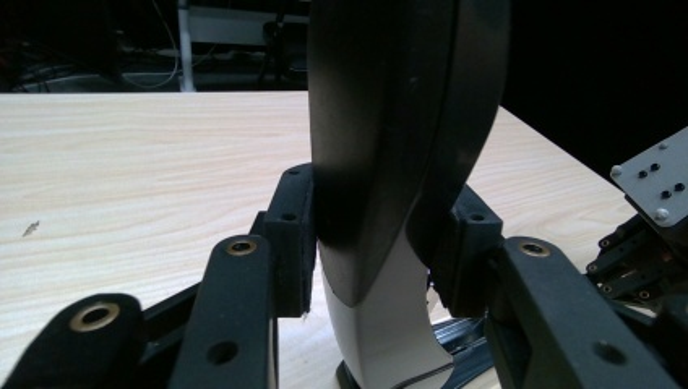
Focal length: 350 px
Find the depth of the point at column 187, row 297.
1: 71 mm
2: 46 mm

1

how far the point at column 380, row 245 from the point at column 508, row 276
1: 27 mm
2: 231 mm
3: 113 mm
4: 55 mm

1

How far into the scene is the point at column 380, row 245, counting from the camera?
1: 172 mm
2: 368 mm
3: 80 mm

3

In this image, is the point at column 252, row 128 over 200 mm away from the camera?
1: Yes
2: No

1

